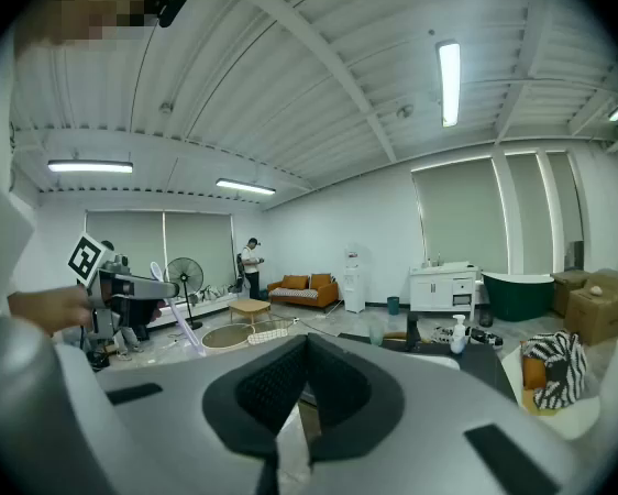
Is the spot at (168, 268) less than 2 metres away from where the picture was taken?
No.
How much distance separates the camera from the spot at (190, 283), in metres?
2.78 metres, roughly.
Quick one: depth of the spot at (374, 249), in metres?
Close to 3.06 metres.
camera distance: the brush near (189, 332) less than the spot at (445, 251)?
Yes.
